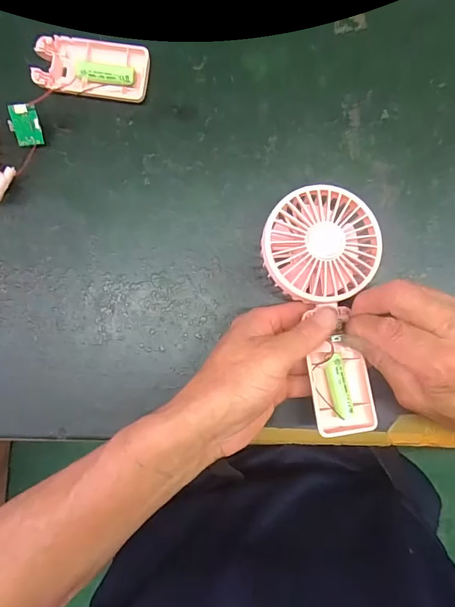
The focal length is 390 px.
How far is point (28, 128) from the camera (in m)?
0.320
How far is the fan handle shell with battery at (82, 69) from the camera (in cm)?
33.1
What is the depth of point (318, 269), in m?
0.283
